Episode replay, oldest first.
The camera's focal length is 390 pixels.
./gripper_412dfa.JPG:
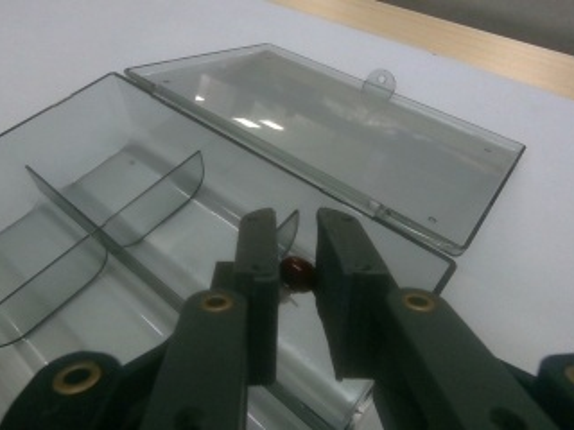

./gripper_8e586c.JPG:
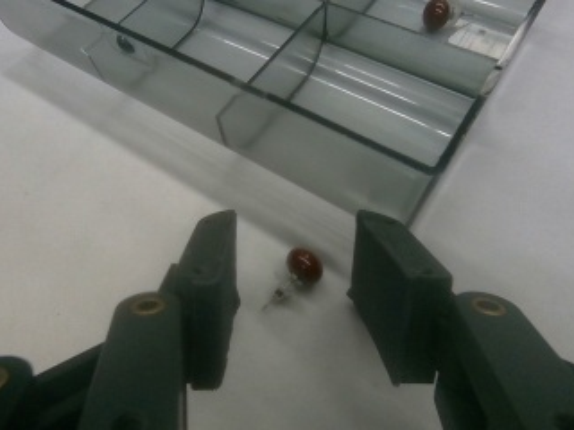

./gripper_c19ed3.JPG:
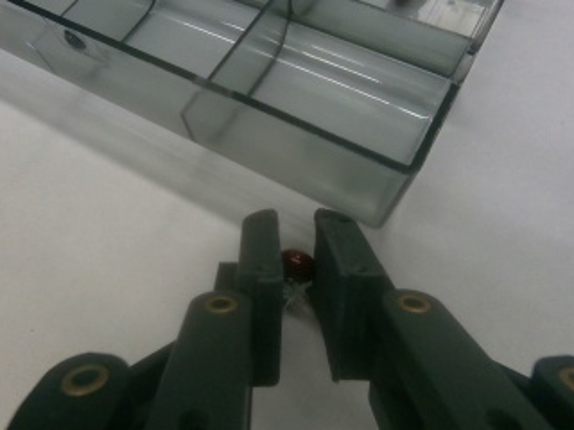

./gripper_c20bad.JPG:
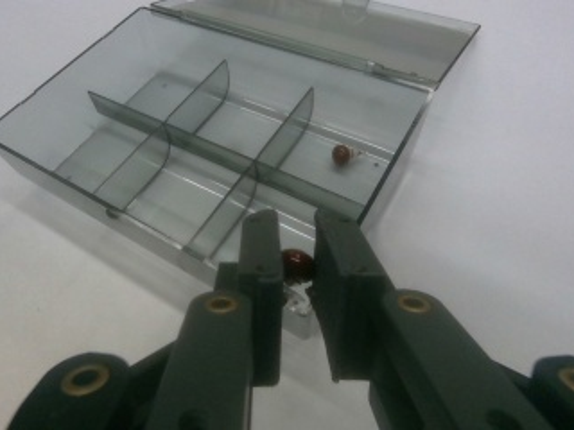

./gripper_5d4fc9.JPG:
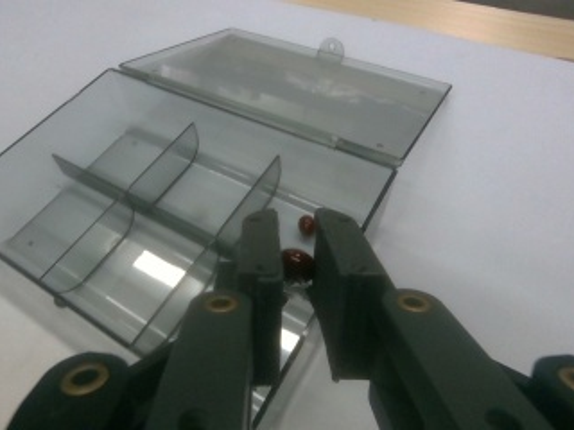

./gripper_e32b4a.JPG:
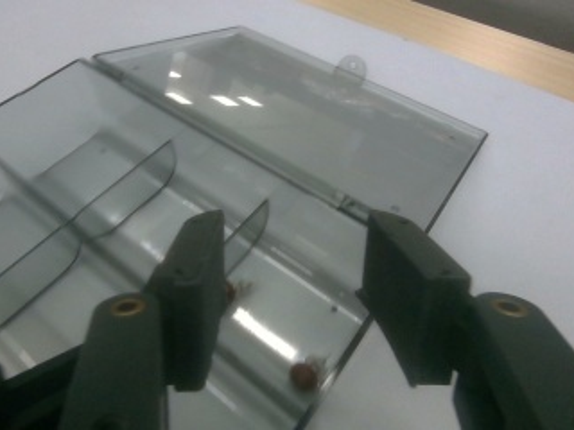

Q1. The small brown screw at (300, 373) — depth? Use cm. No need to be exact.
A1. 15

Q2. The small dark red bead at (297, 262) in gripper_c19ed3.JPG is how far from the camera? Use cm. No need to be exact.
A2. 10

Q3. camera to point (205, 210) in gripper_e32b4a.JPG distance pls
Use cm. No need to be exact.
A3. 19

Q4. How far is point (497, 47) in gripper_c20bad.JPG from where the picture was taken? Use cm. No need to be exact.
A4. 27

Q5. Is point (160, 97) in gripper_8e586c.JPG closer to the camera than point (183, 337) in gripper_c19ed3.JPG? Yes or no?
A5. No.

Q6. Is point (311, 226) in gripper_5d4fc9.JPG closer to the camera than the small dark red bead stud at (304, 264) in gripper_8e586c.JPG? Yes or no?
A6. No.

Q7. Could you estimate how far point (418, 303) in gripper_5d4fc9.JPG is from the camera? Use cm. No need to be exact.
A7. 7

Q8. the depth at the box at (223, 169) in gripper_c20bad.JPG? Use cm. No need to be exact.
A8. 22

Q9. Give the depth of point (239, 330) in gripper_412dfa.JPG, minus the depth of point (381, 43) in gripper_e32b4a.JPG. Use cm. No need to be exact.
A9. -22

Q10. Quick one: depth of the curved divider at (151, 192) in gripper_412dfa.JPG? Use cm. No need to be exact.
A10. 17

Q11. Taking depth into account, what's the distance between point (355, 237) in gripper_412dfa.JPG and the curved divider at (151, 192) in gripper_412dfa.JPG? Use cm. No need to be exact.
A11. 12

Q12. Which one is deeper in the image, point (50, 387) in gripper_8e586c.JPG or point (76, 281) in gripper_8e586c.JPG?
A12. point (76, 281) in gripper_8e586c.JPG

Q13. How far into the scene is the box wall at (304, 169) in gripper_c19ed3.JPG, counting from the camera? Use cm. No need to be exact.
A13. 10

